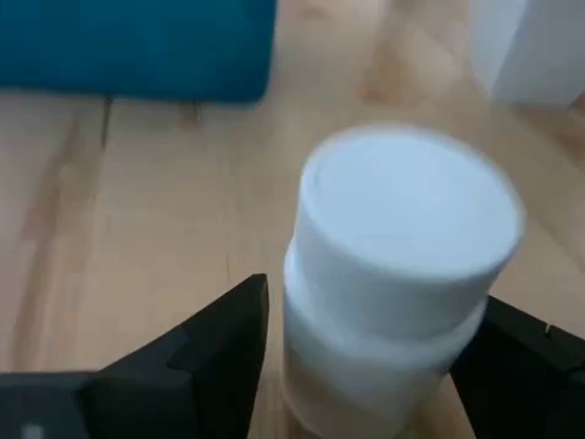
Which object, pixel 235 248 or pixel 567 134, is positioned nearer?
pixel 235 248

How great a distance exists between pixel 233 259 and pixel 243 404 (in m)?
0.06

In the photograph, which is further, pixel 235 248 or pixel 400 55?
pixel 400 55

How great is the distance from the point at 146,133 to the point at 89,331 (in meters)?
0.10

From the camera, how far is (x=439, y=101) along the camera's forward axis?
0.23 meters

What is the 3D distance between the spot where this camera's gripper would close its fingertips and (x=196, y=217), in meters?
0.07

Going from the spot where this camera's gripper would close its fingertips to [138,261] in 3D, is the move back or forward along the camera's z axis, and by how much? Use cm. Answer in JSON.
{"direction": "forward", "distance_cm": 2.8}

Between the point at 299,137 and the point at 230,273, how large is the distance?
0.09 m

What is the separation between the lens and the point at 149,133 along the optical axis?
0.19 meters

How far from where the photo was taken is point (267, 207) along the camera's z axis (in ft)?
0.52

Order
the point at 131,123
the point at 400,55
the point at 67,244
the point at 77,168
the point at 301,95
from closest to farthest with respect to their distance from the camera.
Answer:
the point at 67,244 < the point at 77,168 < the point at 131,123 < the point at 301,95 < the point at 400,55

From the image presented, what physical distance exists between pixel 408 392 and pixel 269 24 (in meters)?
0.17

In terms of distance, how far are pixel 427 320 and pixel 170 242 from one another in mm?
106

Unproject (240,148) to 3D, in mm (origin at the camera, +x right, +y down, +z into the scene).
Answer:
(-24, -33, 185)

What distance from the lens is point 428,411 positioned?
10.5cm

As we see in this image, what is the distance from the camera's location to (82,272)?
0.13 m

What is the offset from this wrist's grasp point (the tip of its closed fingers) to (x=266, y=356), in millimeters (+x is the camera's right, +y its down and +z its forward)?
(-24, 20, 6)

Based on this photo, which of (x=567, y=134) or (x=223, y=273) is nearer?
(x=223, y=273)

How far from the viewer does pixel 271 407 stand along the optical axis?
0.10 m

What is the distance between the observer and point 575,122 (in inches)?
8.66

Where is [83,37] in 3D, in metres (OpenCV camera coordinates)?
(-0.094, -0.082, 0.183)

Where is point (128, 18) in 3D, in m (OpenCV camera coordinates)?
(-0.071, -0.087, 0.176)

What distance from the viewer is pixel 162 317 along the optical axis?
0.400 feet

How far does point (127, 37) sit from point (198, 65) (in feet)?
0.10

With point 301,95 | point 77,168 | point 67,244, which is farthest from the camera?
point 301,95

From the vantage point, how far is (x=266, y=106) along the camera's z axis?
0.21 m

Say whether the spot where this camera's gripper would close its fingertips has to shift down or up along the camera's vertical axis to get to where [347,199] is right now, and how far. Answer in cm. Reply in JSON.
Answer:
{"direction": "up", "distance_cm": 2.3}
